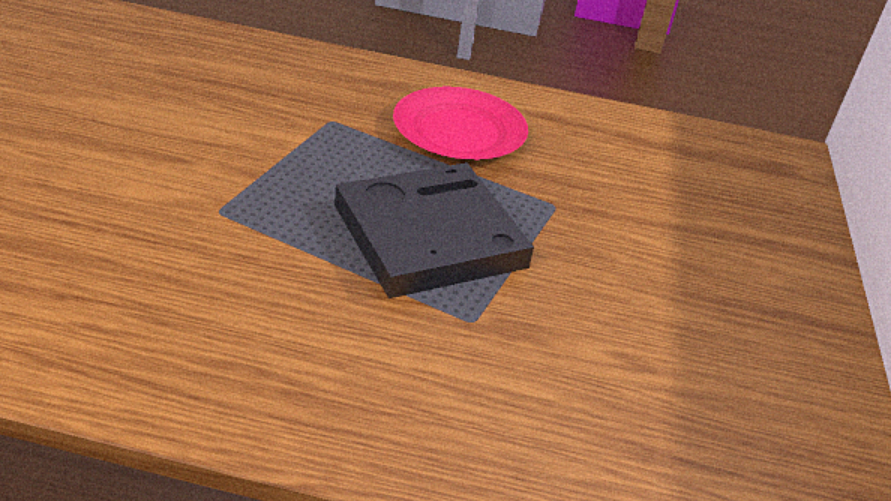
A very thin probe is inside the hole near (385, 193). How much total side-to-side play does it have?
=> About 4.8cm.
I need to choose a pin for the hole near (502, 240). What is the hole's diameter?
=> About 2.6cm.
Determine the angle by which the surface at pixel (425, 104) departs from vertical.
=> About 69 deg.
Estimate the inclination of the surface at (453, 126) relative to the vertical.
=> About 90 deg.
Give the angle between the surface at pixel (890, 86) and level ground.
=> About 90 deg.
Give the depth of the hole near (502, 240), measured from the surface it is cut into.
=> About 0.4cm.
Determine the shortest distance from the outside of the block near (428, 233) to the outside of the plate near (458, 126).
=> About 2.9cm.
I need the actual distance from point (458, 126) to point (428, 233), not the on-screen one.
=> About 29.2cm.
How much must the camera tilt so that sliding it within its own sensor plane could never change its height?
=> About 51 deg.
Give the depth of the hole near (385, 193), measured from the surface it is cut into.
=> About 0.4cm.
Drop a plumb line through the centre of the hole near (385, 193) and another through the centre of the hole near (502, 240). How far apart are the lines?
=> About 15.6cm.
